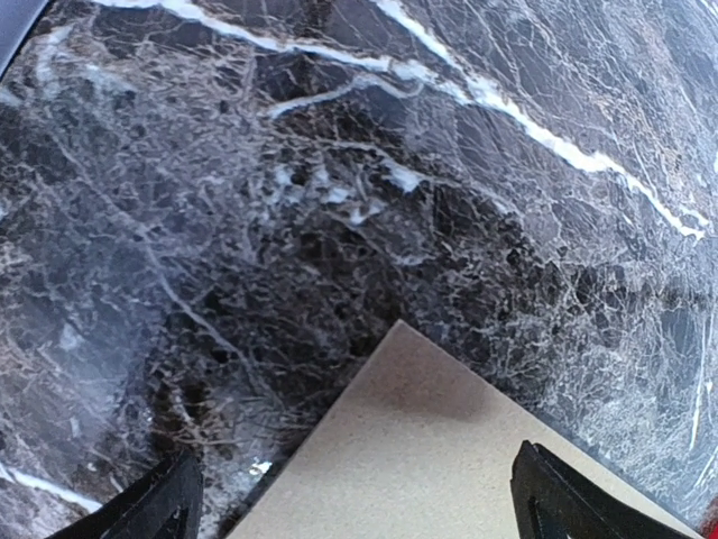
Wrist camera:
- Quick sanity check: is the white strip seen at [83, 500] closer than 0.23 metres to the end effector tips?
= yep
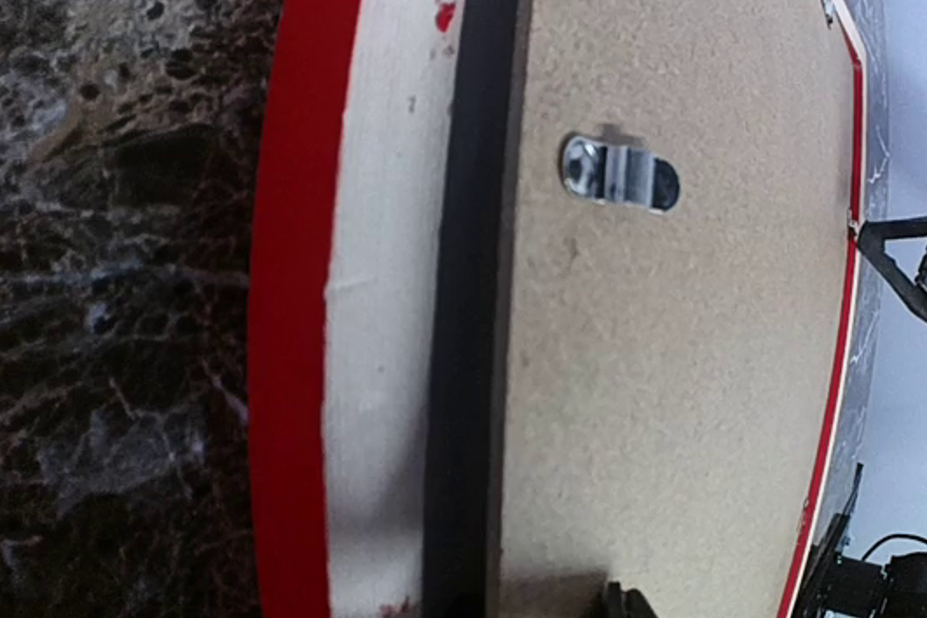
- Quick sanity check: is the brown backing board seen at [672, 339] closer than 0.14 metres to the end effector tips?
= yep
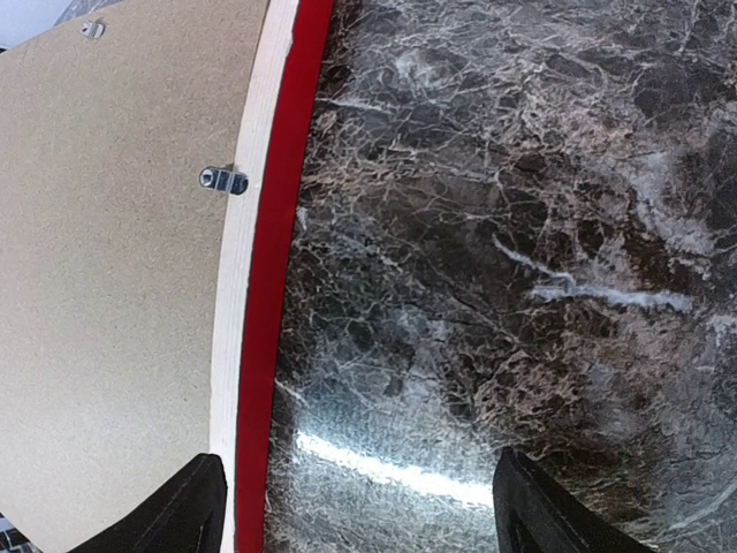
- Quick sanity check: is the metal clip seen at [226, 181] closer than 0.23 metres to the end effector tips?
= yep
